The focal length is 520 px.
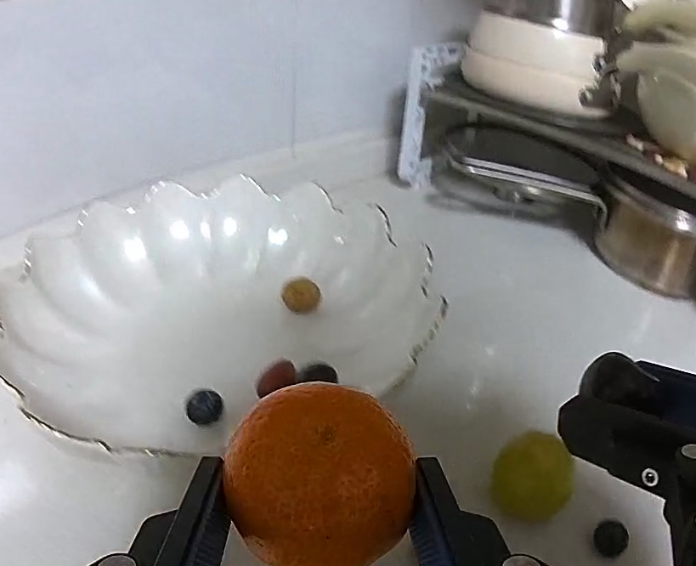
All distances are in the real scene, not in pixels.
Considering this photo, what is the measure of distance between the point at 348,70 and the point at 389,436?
20.06 inches

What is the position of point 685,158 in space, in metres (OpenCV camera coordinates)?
(0.326, -0.128, 0.419)

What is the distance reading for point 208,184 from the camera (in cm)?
47.6

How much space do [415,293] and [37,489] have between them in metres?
0.260

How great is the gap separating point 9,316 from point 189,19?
0.279 meters

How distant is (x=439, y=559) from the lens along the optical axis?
8.3 cm

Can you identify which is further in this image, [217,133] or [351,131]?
[351,131]

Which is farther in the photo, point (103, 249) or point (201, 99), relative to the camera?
point (201, 99)

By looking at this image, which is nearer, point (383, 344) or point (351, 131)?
point (383, 344)

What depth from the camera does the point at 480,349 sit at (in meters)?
0.376

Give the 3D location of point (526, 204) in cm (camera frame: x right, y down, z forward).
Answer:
(21.8, -9.9, 61.0)

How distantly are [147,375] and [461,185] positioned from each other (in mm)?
456

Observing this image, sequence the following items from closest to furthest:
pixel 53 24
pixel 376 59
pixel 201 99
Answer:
pixel 53 24 < pixel 201 99 < pixel 376 59

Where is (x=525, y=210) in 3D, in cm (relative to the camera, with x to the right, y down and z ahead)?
(21.2, -8.9, 59.6)

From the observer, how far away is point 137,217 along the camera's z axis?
39.7 centimetres

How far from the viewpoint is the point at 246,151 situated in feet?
1.640

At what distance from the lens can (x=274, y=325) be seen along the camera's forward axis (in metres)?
0.370

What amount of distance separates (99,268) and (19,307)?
0.276ft

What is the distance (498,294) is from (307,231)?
0.172 m

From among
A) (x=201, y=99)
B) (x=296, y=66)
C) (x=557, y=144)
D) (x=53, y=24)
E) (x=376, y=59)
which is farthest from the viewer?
(x=557, y=144)

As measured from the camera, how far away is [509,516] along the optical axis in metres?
0.257

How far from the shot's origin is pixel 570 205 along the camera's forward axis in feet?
2.051

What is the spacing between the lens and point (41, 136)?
1.134ft
